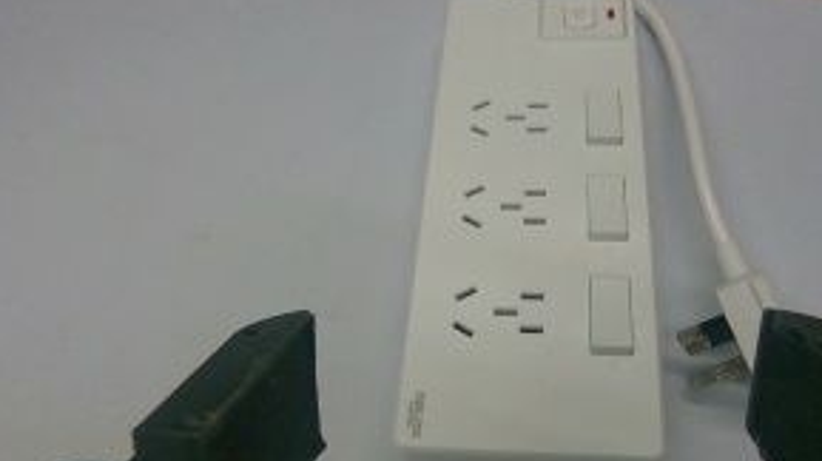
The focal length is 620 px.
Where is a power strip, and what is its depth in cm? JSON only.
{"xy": [530, 399], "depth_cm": 19.9}
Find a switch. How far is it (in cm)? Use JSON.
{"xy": [610, 288], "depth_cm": 21.2}
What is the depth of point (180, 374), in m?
0.240
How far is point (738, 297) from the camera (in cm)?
19.9
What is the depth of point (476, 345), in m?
0.209
